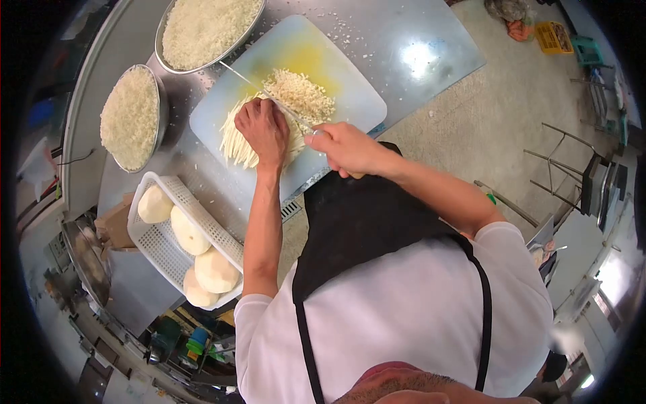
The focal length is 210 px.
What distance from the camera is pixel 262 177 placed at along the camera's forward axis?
39.6 cm

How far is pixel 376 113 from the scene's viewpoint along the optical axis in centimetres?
42.3

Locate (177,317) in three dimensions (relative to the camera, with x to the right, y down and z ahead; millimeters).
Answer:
(-3506, 2562, 3069)

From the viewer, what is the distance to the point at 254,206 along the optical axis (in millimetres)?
401

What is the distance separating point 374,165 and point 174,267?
30.98 inches

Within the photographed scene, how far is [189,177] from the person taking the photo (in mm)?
515

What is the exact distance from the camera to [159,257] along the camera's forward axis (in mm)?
546

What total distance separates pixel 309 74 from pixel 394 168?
11.50 inches

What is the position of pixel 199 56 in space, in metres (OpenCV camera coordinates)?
(-0.288, -0.312, 0.289)

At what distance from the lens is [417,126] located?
131.0cm

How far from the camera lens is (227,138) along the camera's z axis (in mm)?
423

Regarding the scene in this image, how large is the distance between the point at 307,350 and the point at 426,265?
0.494ft

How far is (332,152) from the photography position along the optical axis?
0.957 ft

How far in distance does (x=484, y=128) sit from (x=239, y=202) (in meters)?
1.861

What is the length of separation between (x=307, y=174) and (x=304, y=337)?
372 millimetres

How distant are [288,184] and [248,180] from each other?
0.411ft

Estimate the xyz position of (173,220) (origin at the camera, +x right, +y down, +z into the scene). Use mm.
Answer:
(-467, 52, 468)

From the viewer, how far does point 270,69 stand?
1.247 feet
